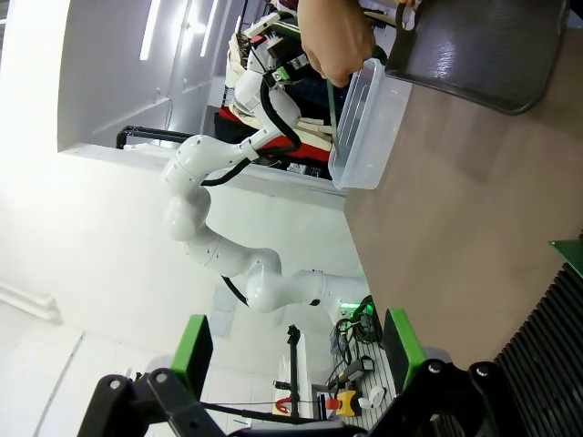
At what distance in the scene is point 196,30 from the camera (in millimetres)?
4033

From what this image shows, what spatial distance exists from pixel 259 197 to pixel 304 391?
121.9cm

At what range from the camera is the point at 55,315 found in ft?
8.728

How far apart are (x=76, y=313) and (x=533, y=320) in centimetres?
349.0

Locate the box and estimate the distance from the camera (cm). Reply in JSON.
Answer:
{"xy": [364, 119], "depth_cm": 69.5}

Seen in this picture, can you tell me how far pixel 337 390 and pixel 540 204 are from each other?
92.8 cm

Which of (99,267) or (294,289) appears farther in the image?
(99,267)

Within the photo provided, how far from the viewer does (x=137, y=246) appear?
2279 millimetres

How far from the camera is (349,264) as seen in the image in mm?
2276

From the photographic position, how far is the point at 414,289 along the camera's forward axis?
1.775ft

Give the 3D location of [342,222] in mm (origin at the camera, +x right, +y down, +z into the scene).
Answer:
(317, -29, 2137)

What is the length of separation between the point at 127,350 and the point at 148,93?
9.140 ft

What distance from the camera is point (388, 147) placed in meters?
0.744

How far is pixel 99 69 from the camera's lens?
2041mm

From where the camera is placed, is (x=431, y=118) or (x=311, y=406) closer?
(x=431, y=118)

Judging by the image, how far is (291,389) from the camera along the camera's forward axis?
1.286 m

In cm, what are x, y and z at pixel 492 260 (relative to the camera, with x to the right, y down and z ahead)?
(24.9, 4.2, 35.9)

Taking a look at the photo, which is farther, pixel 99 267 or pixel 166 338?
pixel 166 338
